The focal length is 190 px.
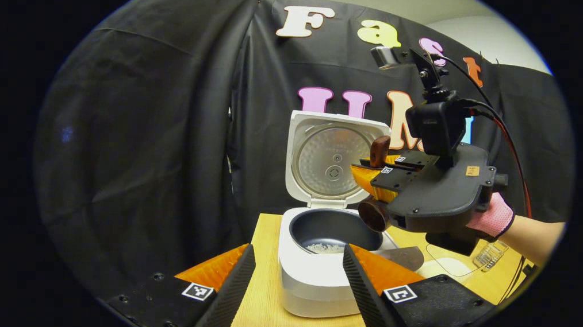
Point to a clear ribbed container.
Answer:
[488,253]

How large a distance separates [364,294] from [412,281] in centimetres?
3.0

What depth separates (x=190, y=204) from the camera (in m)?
0.540

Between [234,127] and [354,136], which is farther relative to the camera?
[234,127]

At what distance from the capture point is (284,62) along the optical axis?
697 millimetres

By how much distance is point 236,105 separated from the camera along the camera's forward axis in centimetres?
66.8

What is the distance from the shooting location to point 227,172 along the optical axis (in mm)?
725

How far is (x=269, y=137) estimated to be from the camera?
2.363 feet

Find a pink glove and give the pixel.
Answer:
(492,217)

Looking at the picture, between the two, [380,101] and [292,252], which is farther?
[380,101]

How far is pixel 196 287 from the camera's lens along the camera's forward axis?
6.3 centimetres

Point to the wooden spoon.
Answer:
[374, 213]

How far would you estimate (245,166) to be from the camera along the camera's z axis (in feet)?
2.358

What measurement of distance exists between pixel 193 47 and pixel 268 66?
0.367 metres

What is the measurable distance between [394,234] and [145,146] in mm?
838

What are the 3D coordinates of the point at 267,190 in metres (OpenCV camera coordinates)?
(-0.100, 0.129, 0.752)

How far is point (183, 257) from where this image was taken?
0.445 metres

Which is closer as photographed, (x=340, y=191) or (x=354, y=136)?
(x=354, y=136)

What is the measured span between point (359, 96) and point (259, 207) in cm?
68.5

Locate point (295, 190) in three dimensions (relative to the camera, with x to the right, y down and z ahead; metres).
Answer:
(0.009, 0.074, 0.432)

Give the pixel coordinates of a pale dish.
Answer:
[447,268]

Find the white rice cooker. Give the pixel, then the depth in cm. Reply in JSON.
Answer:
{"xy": [315, 285], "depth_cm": 15.8}

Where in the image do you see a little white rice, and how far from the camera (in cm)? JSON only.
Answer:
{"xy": [325, 248], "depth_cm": 41.2}
